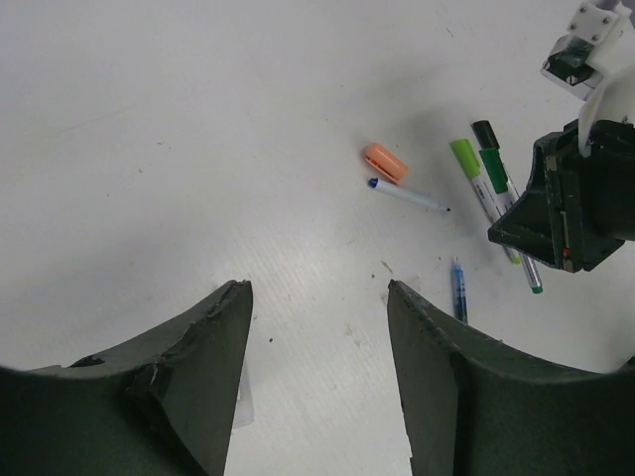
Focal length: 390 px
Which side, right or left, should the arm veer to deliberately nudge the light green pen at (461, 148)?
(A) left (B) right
(B) right
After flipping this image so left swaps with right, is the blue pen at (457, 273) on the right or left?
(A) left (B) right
(A) left
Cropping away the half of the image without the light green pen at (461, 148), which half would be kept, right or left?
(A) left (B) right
(B) right
